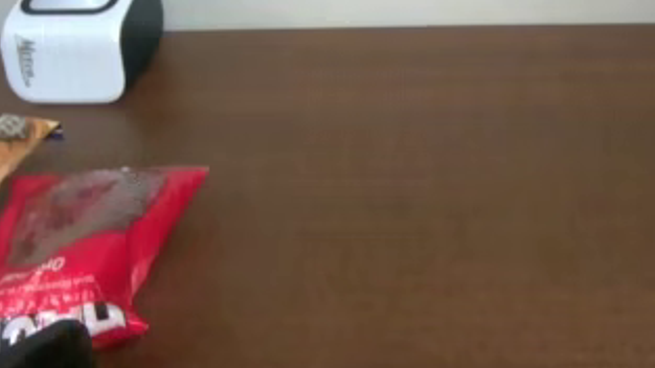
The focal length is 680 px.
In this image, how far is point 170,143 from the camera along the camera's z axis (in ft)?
1.572

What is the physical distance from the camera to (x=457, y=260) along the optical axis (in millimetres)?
357

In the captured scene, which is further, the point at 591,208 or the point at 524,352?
the point at 591,208

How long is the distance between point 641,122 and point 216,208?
0.290m

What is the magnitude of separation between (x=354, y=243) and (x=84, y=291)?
0.136 meters

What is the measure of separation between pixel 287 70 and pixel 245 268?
23.2cm

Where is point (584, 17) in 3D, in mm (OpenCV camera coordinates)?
(237, -153, 591)

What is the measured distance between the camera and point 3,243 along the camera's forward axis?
14.60 inches

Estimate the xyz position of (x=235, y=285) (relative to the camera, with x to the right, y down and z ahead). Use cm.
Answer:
(-4.5, 5.0, 35.9)

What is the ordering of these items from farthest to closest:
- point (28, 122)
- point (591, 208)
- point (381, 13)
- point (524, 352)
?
point (381, 13) > point (28, 122) > point (591, 208) > point (524, 352)

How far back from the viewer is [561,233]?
36.5cm

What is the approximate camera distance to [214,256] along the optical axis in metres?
0.379

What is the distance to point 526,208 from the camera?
1.263 ft

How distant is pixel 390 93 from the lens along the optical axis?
1.682ft

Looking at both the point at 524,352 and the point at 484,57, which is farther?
the point at 484,57

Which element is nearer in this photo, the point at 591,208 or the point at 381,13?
the point at 591,208

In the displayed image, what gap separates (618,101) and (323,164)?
0.222m

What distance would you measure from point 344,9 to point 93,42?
0.722 ft

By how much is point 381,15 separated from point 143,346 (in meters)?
0.384

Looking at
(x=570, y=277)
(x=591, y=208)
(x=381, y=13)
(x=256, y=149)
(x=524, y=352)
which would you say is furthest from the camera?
(x=381, y=13)

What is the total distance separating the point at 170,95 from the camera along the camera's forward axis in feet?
1.765

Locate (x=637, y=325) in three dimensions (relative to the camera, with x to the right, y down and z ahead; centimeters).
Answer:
(14.5, 6.7, 30.9)

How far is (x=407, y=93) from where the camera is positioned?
1.675 feet
